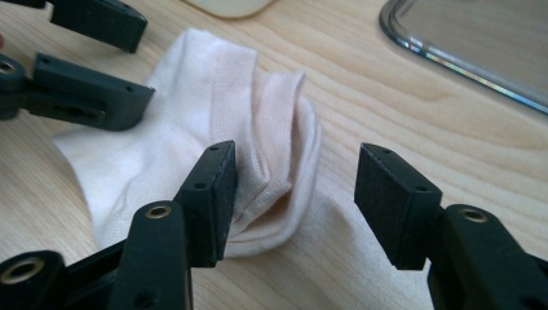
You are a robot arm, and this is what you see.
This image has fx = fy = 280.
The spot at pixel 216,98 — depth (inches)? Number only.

4.3

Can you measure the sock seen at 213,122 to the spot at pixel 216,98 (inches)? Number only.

0.4

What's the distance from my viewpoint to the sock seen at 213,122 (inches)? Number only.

4.2

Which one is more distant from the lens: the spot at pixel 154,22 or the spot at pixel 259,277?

spot at pixel 154,22

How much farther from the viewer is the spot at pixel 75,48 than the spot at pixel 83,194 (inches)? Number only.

2.0

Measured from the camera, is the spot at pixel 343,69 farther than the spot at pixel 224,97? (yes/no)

Yes

